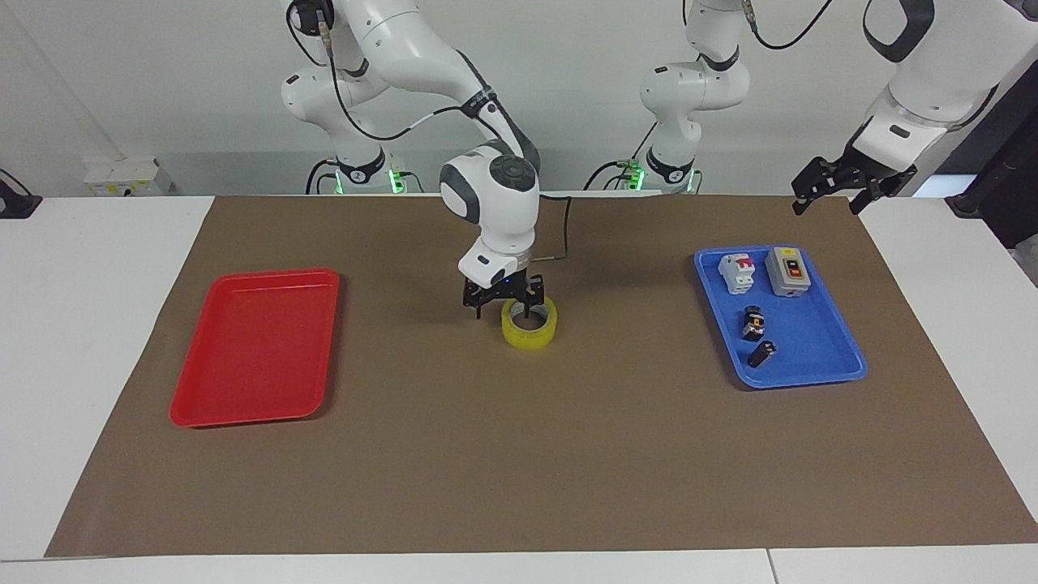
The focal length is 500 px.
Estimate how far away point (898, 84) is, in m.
0.57
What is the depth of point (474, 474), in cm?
84.9
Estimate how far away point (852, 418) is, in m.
0.92
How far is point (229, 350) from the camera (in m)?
0.97
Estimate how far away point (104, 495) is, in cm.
81.3
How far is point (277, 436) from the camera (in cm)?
88.0
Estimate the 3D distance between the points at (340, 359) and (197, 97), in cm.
126.4
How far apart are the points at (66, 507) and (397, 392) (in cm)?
54.5
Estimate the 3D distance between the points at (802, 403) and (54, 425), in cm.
136.0
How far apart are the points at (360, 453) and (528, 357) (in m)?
0.35
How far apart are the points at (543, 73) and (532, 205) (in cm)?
109.8
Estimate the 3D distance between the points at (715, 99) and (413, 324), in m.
0.84
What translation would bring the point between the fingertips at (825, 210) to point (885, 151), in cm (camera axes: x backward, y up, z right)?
19.7, 3.6, -5.2
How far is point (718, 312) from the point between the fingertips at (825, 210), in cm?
31.3
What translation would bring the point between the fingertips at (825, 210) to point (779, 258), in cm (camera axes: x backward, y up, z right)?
-30.7, -5.3, 9.0
